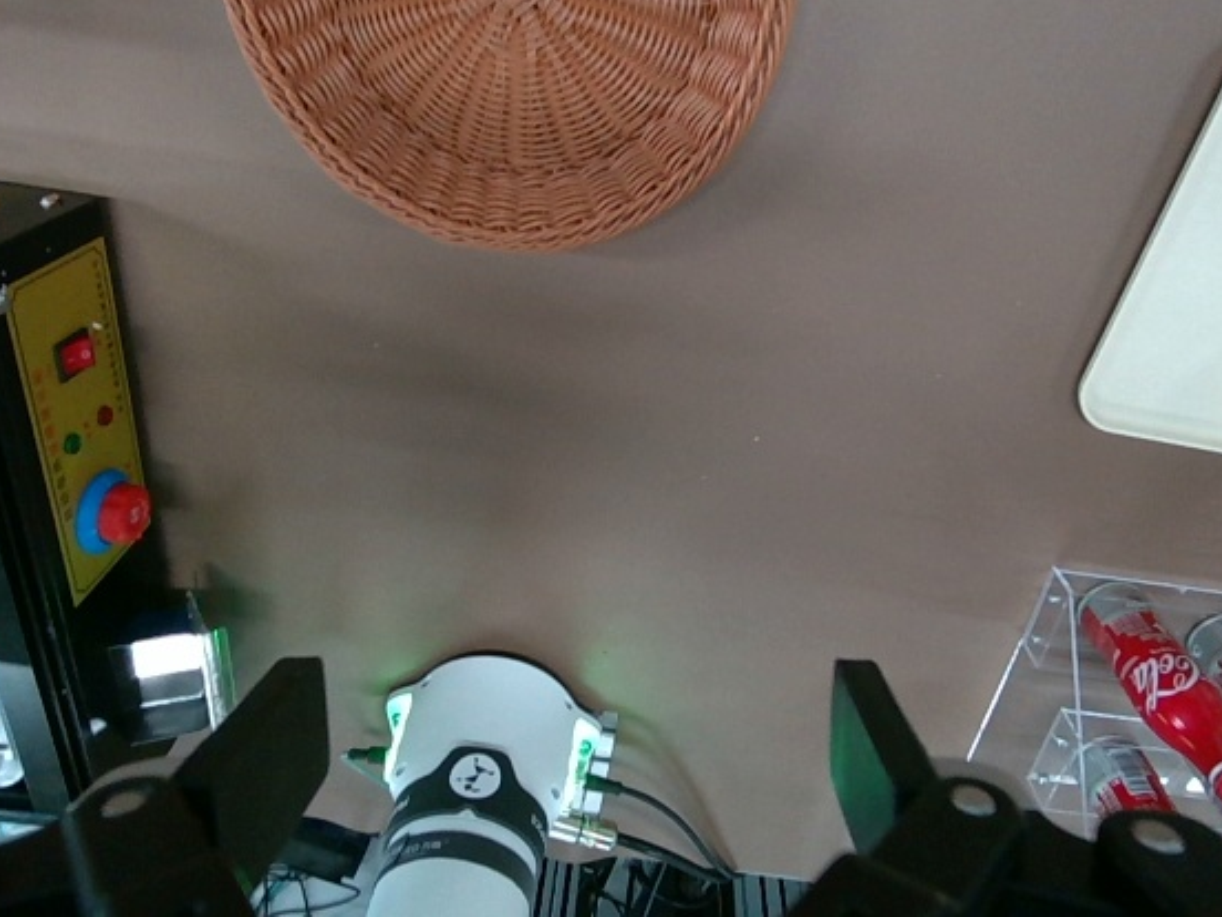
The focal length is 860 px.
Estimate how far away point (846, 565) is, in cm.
67.2
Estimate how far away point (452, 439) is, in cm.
62.9
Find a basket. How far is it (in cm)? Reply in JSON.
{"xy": [519, 47], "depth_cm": 48.9}
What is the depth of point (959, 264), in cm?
55.5
